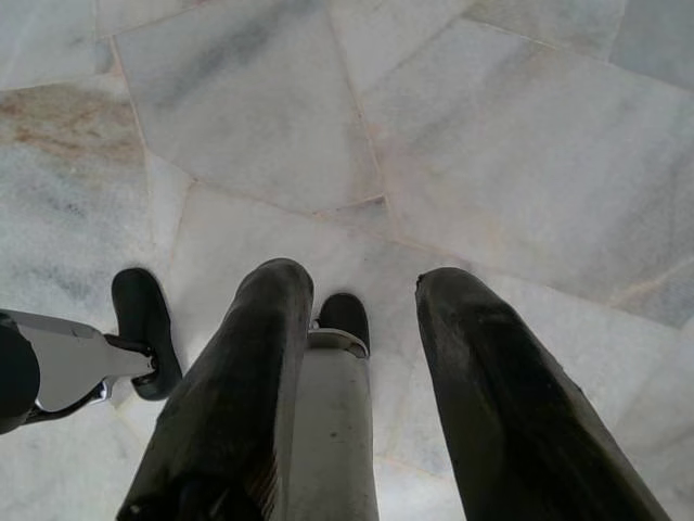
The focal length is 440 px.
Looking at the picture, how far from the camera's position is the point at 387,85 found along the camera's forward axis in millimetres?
636

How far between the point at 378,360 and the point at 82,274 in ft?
1.511

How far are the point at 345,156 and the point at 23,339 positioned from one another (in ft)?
1.441

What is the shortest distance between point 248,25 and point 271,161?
197 mm

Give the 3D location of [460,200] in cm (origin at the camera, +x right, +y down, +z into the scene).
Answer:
(16.6, -7.7, 64.1)

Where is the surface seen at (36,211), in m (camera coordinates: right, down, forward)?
(-0.463, -0.062, 0.655)

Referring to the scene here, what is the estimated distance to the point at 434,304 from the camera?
88mm

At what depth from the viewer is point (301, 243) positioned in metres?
0.651

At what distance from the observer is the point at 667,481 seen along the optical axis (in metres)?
0.660

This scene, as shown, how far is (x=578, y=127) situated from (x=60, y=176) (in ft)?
2.509

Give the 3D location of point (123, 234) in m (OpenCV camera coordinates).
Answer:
(-0.332, -0.027, 0.652)

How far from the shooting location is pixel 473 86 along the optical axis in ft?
2.088

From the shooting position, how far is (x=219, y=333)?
7.4 centimetres

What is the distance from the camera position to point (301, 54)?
63.6 centimetres

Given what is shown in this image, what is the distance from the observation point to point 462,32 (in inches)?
24.99

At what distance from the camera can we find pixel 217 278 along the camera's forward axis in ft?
2.145

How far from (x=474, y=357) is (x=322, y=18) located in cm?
67.0

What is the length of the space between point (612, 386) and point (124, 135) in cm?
81.5
